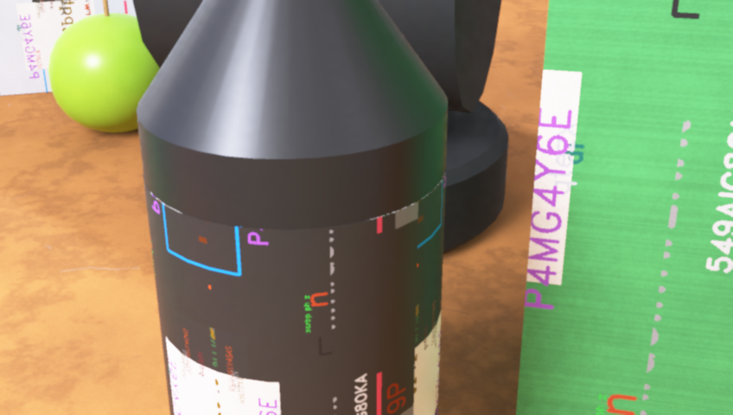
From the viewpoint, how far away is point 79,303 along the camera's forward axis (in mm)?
338

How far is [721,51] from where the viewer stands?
0.693 ft

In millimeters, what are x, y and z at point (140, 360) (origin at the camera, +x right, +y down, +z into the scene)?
(-72, 49, 306)

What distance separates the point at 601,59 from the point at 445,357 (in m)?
0.12

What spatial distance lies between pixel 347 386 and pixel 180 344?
39 millimetres

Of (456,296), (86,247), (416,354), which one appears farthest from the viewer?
(86,247)

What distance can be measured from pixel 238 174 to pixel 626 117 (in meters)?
0.09

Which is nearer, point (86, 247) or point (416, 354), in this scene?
point (416, 354)

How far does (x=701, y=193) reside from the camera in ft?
0.74

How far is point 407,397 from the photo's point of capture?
0.722ft

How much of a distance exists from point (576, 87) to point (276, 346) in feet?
0.30

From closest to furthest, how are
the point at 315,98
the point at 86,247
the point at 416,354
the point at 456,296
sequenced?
the point at 315,98, the point at 416,354, the point at 456,296, the point at 86,247

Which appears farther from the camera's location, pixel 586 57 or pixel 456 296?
pixel 456 296

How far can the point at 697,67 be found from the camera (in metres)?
0.21

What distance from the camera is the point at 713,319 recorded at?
23.9cm

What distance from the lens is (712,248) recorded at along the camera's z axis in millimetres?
231

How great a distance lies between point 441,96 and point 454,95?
0.444 feet

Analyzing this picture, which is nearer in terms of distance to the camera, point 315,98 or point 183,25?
point 315,98

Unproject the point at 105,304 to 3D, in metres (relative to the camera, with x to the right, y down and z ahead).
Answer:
(-0.092, 0.034, 0.337)

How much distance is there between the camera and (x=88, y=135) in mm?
485

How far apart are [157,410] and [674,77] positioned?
17.2cm

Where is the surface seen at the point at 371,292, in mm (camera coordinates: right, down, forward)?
(1, 18, 200)

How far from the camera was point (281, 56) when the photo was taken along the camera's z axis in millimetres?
186
